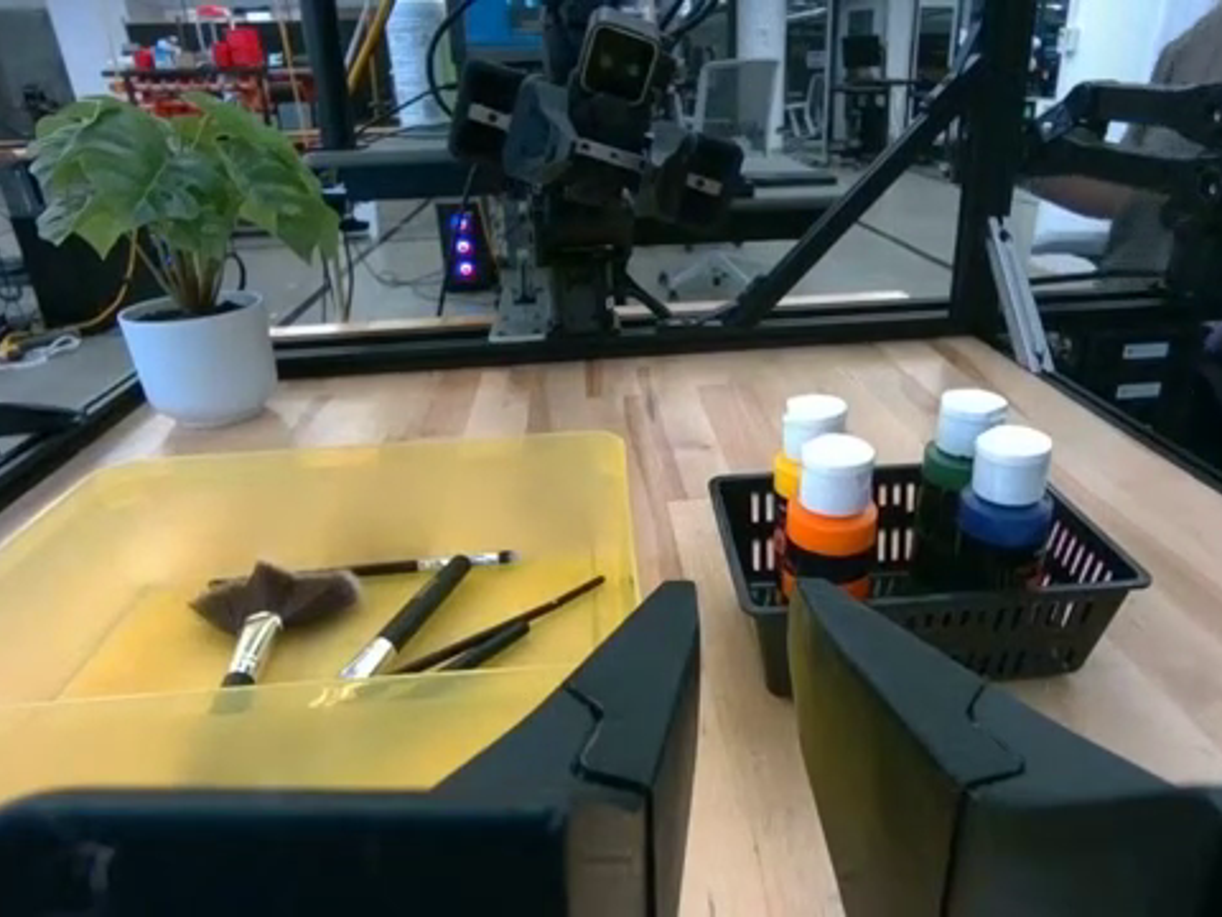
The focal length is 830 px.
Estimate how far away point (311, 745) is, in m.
0.25
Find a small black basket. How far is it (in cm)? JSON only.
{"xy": [1024, 635], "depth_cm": 31.8}
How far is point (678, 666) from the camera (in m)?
0.08
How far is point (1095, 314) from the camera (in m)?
0.76
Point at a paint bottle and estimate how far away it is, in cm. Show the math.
Position in the image: (831, 513)
Edges: (791, 511), (877, 519)
Size in the image = sqrt((877 - 791)^2 + (519 - 511)^2) = 86 px
Actual size: about 3.2 cm
Distance = focal length * actual size / size in the image = 830 * 3.2 / 86 = 30.9 cm
